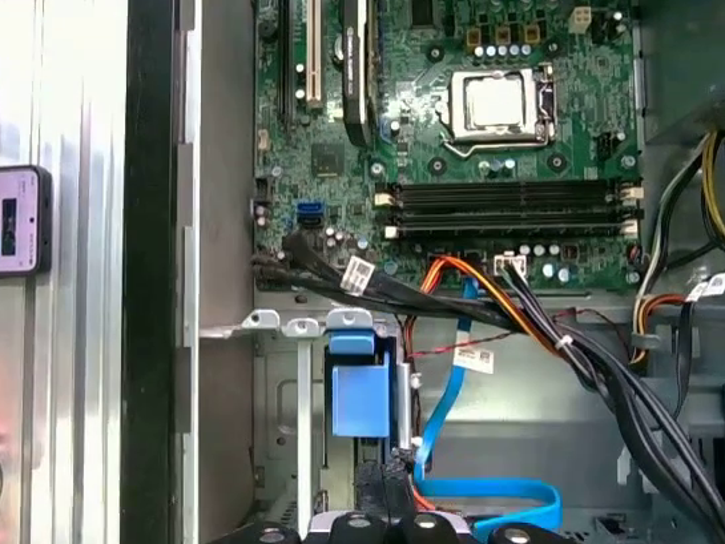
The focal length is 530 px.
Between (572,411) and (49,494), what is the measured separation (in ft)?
1.202

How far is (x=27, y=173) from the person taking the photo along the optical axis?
0.366m

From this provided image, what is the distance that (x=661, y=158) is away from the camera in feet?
1.118

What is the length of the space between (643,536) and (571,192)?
8.39 inches

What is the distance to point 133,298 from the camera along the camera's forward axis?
0.188 m

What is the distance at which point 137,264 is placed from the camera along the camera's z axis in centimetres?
18.8

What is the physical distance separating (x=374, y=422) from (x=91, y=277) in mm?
271

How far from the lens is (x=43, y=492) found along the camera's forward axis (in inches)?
14.35

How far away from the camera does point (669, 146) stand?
341 millimetres

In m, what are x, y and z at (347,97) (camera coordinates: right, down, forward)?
(-0.008, -0.092, 0.278)

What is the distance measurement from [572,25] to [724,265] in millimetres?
178

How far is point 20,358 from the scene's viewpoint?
37.2cm

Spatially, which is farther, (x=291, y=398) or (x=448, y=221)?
(x=291, y=398)

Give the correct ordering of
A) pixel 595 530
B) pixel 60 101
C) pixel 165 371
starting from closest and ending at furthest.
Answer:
1. pixel 165 371
2. pixel 595 530
3. pixel 60 101

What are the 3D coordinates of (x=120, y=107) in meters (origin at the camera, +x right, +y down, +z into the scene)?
(-0.176, -0.120, 0.379)

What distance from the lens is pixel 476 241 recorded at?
33.3 cm

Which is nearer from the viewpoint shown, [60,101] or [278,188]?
[278,188]

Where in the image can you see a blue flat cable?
(510, 487)
